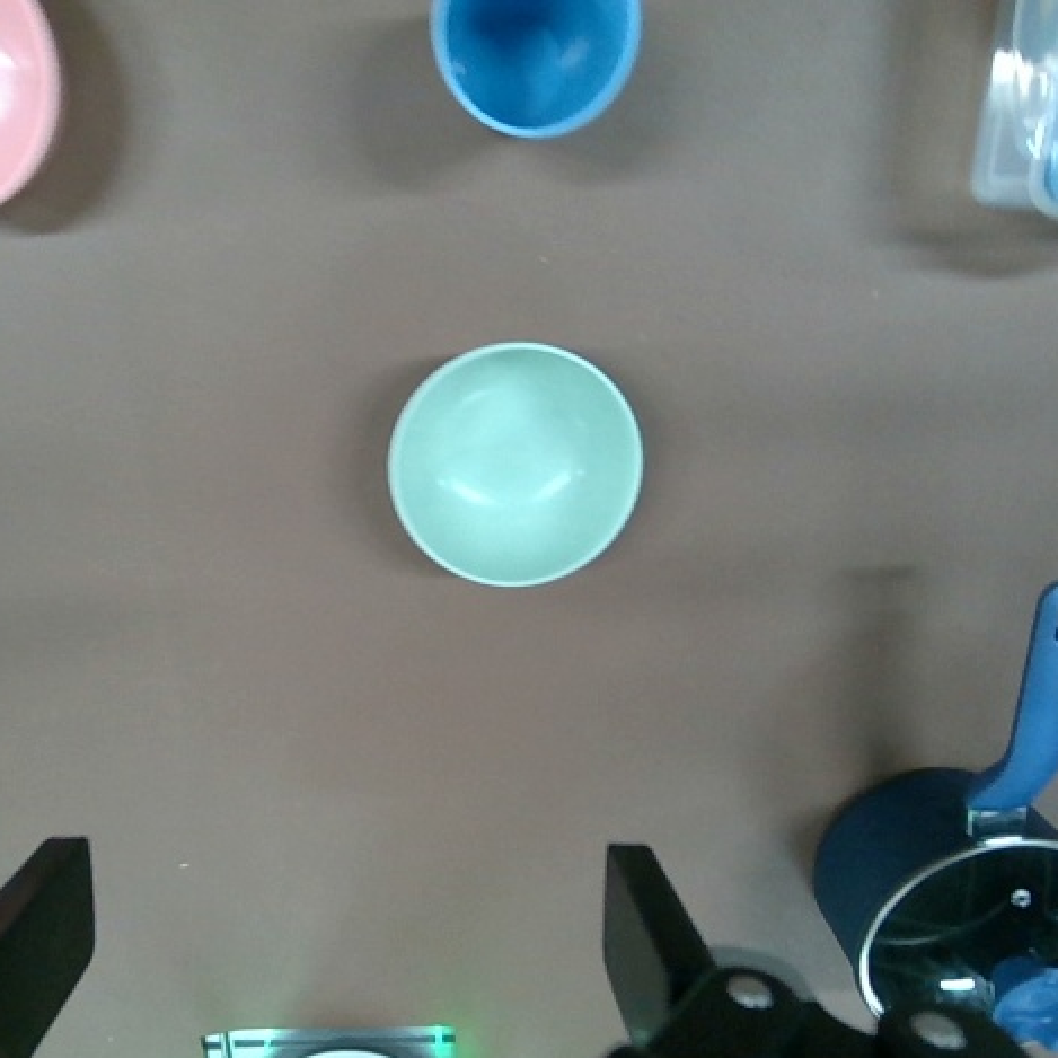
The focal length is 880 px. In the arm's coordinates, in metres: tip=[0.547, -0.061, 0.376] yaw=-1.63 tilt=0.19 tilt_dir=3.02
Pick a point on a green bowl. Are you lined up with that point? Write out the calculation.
Green bowl: pixel (515, 450)
Where the gripper would land: (394, 472)
Offset right in the picture ≈ 0.071 m
Offset up in the picture ≈ 0.002 m
Picture right, in the arm's axes = (cos(yaw), sin(yaw)) = (cos(-1.63), sin(-1.63)) = (-0.059, -0.998)
Picture up, in the arm's axes = (-sin(yaw), cos(yaw)) = (0.998, -0.059)
Move = offset right × picture right + offset up × picture up = 0.071 × (-0.059, -0.998) + 0.002 × (0.998, -0.059) = (-0.002, -0.071) m
Target = tip + move = (0.547, -0.061) + (-0.002, -0.071) = (0.545, -0.132) m
Length of the move = √((-0.002)² + (-0.071)²) = 0.071 m
Lined up (within 0.02 m)? 0.071 ≥ 0.02, so no
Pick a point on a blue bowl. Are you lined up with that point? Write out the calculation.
Blue bowl: pixel (535, 68)
Where the gripper would land: (394, 472)
Offset right in the picture ≈ 0.076 m
Offset up in the picture ≈ 0.204 m
Picture right, in the arm's axes = (cos(yaw), sin(yaw)) = (cos(-1.63), sin(-1.63)) = (-0.059, -0.998)
Picture up, in the arm's axes = (-sin(yaw), cos(yaw)) = (0.998, -0.059)
Move = offset right × picture right + offset up × picture up = 0.076 × (-0.059, -0.998) + 0.204 × (0.998, -0.059) = (0.199, -0.088) m
Target = tip + move = (0.547, -0.061) + (0.199, -0.088) = (0.746, -0.149) m
Length of the move = √(0.199² + (-0.088)²) = 0.218 m
Lined up (within 0.02 m)? 0.218 ≥ 0.02, so no
